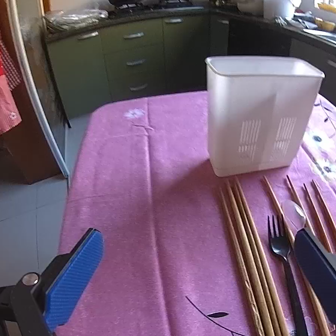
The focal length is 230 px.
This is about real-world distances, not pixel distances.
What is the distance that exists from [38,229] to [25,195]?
32.4 centimetres

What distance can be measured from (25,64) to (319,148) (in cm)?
120.5

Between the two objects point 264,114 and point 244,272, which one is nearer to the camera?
point 244,272

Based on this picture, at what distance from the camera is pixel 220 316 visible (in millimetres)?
195

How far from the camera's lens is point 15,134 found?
3.593ft

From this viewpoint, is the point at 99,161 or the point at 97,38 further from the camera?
the point at 97,38

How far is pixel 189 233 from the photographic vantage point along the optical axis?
0.889 ft

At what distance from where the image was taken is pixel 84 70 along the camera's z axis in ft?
5.098

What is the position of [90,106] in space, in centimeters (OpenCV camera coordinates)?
(-64.7, -49.7, 178.3)

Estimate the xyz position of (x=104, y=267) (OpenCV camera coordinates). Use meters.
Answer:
(-0.077, 0.116, 0.246)

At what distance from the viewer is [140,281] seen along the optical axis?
23.2cm

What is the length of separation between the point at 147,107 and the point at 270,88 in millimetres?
316

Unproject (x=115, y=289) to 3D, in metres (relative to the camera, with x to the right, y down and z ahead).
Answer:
(-0.062, 0.133, 0.227)

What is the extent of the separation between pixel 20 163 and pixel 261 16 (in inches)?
71.65

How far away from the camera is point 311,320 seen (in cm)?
16.8

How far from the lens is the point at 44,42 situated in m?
1.304

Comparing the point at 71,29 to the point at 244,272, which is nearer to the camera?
the point at 244,272

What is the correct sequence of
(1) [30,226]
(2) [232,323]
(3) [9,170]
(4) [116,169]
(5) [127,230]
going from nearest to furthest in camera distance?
(2) [232,323], (5) [127,230], (4) [116,169], (1) [30,226], (3) [9,170]

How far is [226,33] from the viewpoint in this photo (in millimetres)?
1436

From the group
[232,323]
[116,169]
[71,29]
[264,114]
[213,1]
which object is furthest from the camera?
[213,1]

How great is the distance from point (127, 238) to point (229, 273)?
0.128 meters

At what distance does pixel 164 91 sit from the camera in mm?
1932

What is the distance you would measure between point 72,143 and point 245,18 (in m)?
1.514
